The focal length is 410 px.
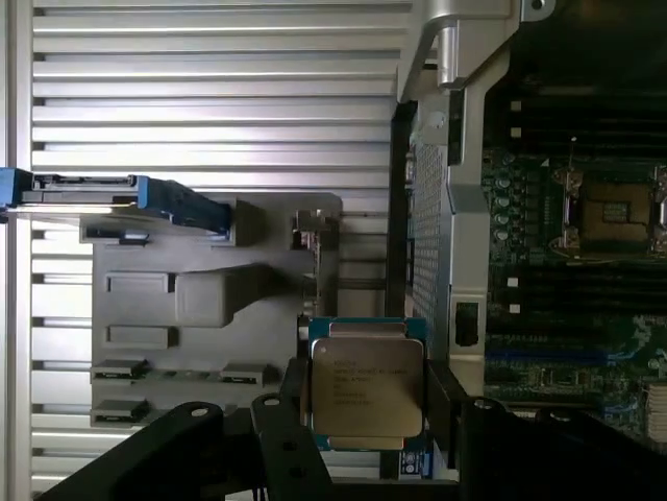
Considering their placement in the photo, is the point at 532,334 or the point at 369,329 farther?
the point at 532,334

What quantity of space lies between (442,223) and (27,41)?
40.9 cm

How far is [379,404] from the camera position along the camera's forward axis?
143 mm

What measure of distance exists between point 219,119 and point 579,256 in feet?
1.061

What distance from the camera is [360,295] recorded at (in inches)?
13.99

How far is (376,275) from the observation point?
1.163 ft

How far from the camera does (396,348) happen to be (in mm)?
145

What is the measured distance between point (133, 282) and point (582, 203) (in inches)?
14.82

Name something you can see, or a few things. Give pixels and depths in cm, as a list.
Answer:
- cpu (367, 388): 14.4 cm

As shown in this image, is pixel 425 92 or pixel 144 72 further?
pixel 144 72

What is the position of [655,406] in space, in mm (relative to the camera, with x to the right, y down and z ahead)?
(260, 122, 327)

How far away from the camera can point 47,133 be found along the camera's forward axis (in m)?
0.368

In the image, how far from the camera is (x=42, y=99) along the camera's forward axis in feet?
1.210

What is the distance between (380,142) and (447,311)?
0.205m

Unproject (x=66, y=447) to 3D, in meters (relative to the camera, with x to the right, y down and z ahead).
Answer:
(-0.243, 0.175, 0.370)

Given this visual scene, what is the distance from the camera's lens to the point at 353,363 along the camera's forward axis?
14.5 centimetres

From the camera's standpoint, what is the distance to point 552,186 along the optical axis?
12.94 inches

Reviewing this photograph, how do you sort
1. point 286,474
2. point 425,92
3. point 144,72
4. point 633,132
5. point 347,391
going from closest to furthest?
point 286,474 → point 347,391 → point 425,92 → point 633,132 → point 144,72
